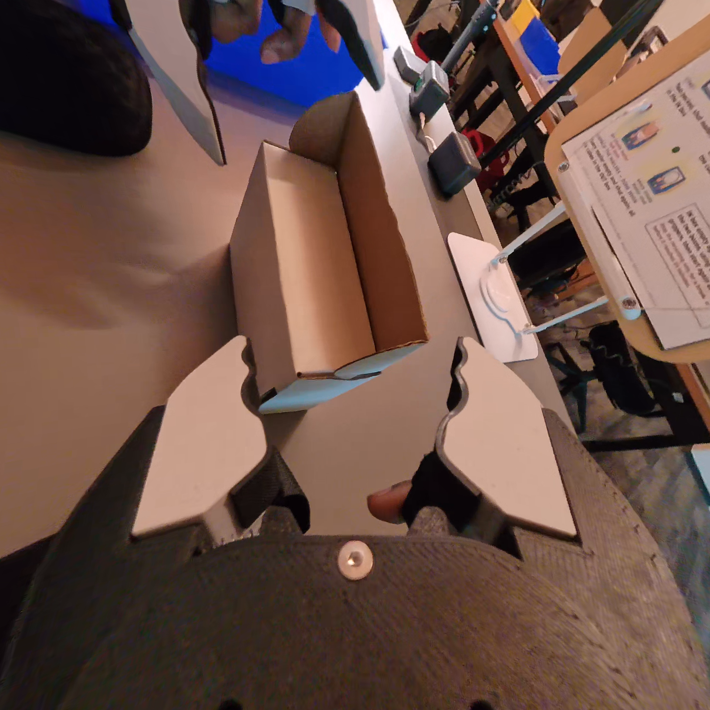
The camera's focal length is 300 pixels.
Q: How far do you reckon the surface at x=460, y=93 is from the surface at x=669, y=27?
1) 1473 mm
2) 2781 mm
A: 2
Q: Does the surface at x=379, y=256 fall at a range of less than 390 mm from the camera?
1) No
2) Yes
A: 2
Q: what's the real distance the surface at x=379, y=256 to the surface at x=112, y=88
1) 554 mm
2) 266 mm
A: 2
